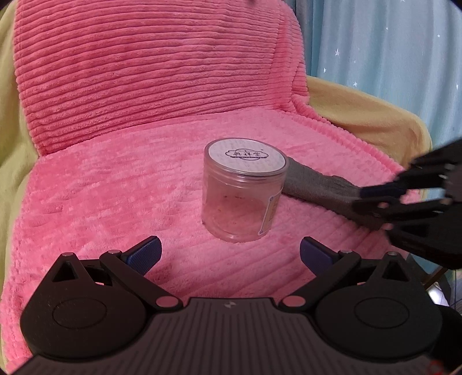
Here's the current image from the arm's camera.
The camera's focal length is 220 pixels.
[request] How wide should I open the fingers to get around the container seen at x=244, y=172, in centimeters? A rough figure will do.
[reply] The container seen at x=244, y=172 has a width of 7cm.
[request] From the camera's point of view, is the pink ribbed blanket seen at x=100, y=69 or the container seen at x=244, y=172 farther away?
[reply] For the container seen at x=244, y=172 versus the pink ribbed blanket seen at x=100, y=69, the deeper object is the pink ribbed blanket.
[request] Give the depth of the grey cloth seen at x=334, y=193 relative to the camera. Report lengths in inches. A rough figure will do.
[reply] Looking through the camera, the grey cloth seen at x=334, y=193 is about 10in away.
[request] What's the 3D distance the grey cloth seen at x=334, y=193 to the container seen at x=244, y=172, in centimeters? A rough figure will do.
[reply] A string stretched from the grey cloth seen at x=334, y=193 to the container seen at x=244, y=172 would measure 14cm.
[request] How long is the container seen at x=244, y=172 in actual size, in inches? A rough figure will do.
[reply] The actual length of the container seen at x=244, y=172 is close to 4in.
